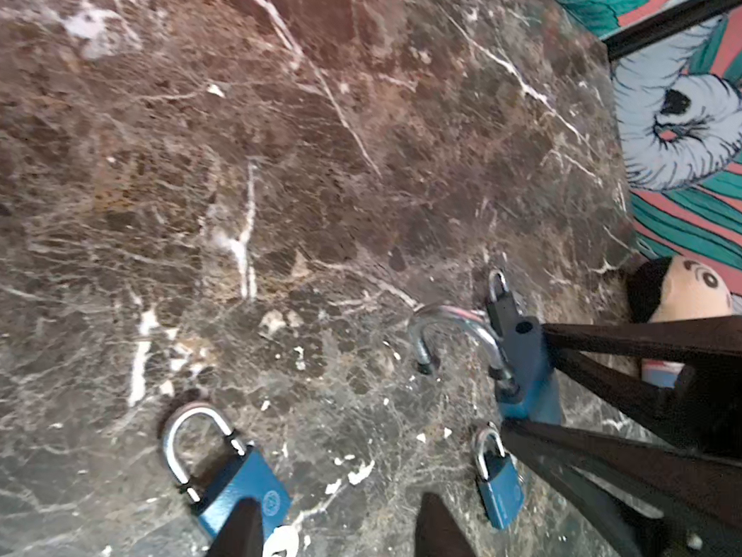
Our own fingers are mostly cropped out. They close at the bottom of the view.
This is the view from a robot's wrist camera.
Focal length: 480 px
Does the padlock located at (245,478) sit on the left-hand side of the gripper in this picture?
yes
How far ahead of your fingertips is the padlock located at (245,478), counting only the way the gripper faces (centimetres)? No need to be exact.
9
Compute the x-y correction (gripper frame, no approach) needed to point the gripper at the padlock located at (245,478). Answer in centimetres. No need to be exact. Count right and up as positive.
(-4, -10)
